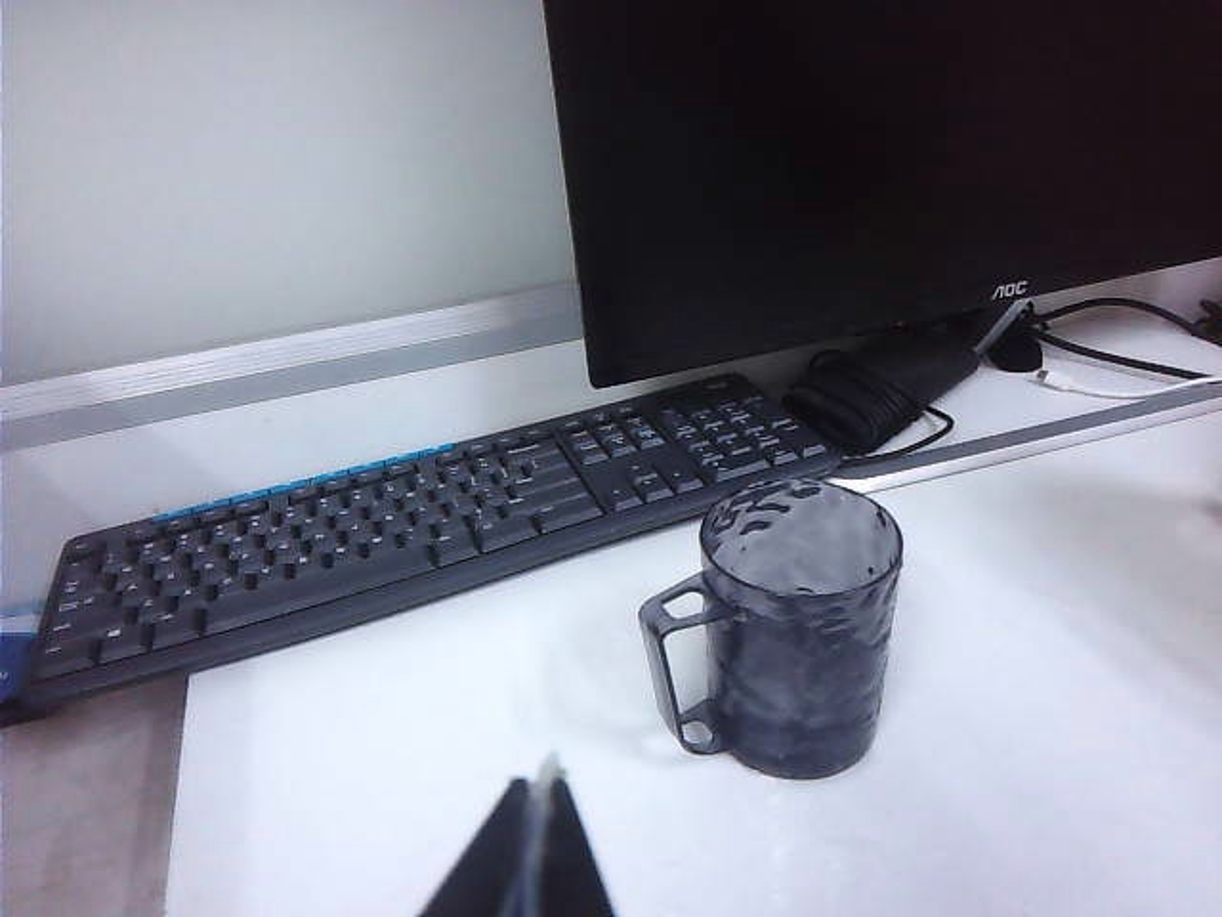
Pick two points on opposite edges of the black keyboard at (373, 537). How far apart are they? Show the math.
Real span ≈ 43.2 cm
Edges: (40, 630), (794, 420)
Span in pixels = √((794 - 40)² + (630 - 420)²) = 783 px
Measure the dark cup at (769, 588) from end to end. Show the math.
Real span ≈ 12.0 cm
Edges: (744, 763), (786, 479)
Span in pixels = √((786 - 744)² + (763 - 479)²) = 287 px
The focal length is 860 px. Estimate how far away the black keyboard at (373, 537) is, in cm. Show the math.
Distance from the camera = focal length · real span / span in pixels = 860 · 43.2 / 783 = 47.4 cm
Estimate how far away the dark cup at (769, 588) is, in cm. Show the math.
Distance from the camera = focal length · real span / span in pixels = 860 · 12.0 / 287 = 36.0 cm
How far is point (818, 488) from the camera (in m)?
0.371
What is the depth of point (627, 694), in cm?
39.9
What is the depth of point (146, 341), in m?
0.506
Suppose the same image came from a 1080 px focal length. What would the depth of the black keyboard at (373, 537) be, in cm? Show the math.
Distance from the camera = focal length · real span / span in pixels = 1080 · 43.2 / 783 = 59.6 cm
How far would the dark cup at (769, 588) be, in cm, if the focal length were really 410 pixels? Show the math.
Distance from the camera = focal length · real span / span in pixels = 410 · 12.0 / 287 = 17.1 cm
